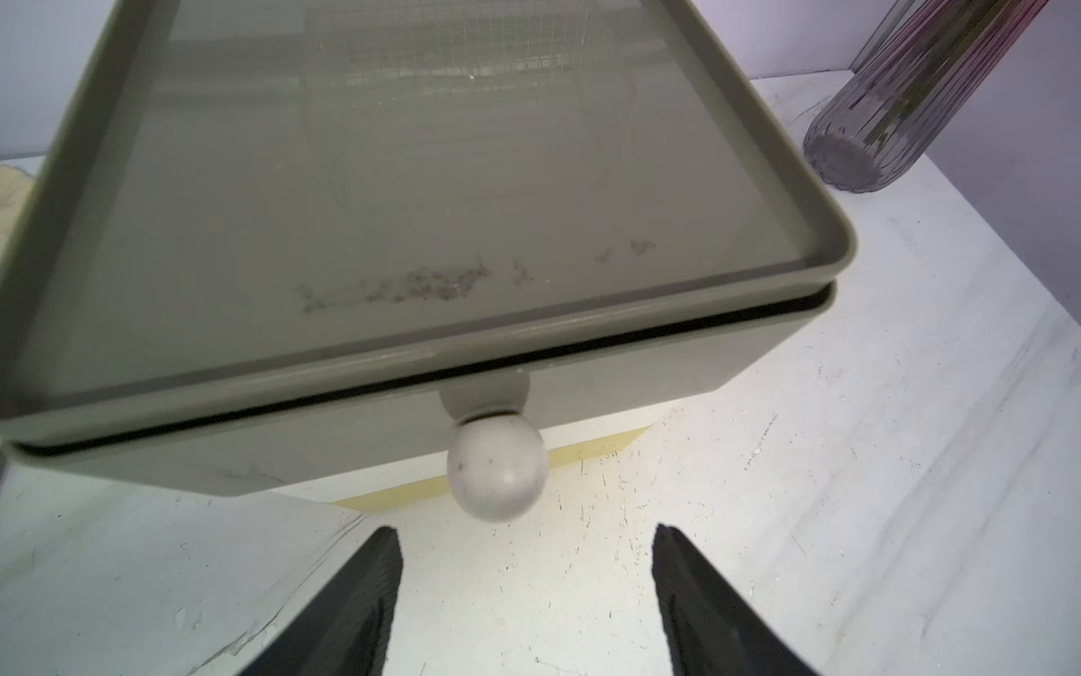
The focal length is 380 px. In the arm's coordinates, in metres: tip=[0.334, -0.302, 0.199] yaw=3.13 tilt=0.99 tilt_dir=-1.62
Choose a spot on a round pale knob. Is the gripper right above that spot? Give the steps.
Round pale knob: at (497, 469)
Going straight down, the gripper lands at: (516, 558)
Error right in the picture: about -0.009 m
Error up in the picture: about 0.017 m
Picture right, in the arm's axes = (cos(yaw), sin(yaw)) = (cos(3.13), sin(3.13)) = (-1.000, 0.012)
Picture up, in the arm's axes = (-sin(yaw), cos(yaw)) = (-0.012, -1.000)
Move = error right * picture right + error up * picture up = -0.009 * (-1.000, 0.012) + 0.017 * (-0.012, -1.000) = (0.009, -0.017) m
Target = tip + move = (0.334, -0.302) + (0.009, -0.017) = (0.343, -0.319) m
Length of the move = sqrt(0.009^2 + (-0.017)^2) = 0.019 m
Lined up (within 0.02 m)? 0.019 < 0.02, so yes
